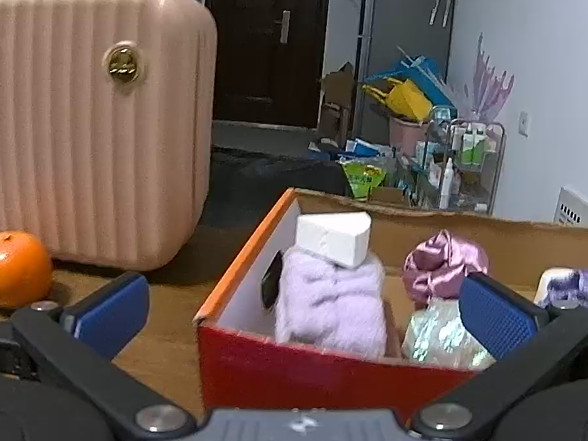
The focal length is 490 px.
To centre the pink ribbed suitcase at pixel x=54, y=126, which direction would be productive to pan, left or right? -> left
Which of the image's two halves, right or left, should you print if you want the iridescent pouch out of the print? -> left
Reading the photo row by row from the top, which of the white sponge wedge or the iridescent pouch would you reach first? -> the white sponge wedge
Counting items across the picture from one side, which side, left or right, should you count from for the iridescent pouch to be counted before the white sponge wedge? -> right
